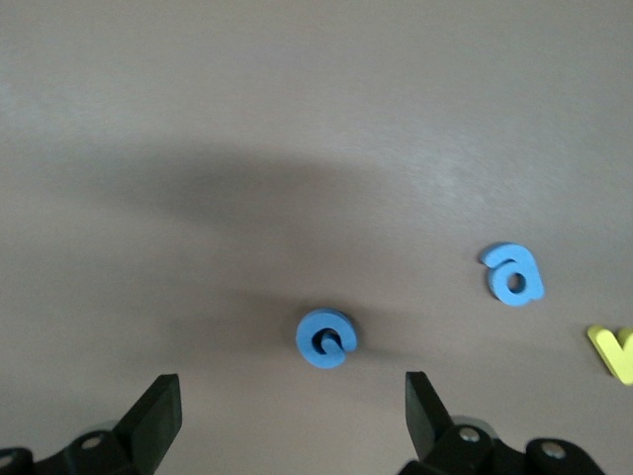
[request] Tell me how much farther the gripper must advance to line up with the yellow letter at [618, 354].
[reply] 31 millimeters
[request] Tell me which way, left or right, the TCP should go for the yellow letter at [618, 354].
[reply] Right
